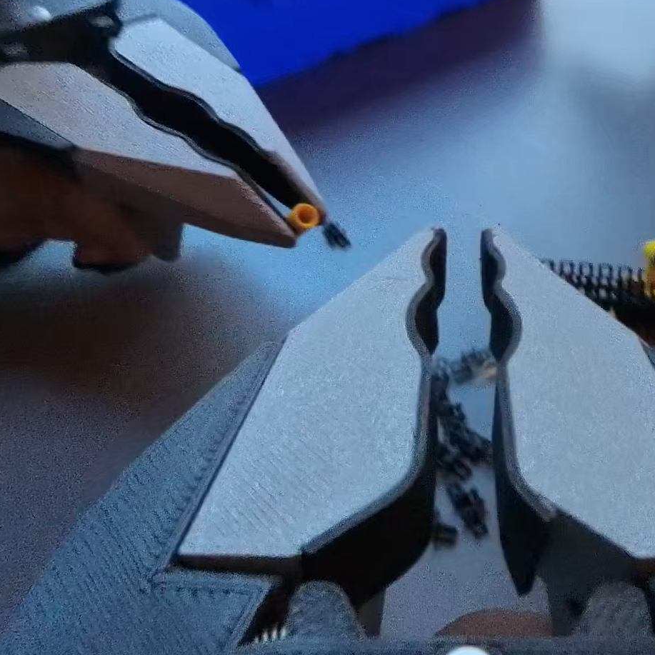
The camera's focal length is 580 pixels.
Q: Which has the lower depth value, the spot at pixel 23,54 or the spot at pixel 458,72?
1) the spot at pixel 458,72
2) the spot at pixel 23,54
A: 2
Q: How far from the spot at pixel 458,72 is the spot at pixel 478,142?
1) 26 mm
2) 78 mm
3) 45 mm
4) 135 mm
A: 2
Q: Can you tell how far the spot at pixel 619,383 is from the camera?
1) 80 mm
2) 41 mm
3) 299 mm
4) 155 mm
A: 1
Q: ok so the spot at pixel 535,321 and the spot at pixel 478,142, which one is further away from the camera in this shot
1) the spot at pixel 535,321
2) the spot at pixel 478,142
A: 2
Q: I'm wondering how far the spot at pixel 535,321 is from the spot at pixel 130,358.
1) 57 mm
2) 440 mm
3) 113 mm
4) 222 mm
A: 4
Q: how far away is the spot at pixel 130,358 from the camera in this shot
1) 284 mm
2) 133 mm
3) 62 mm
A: 1
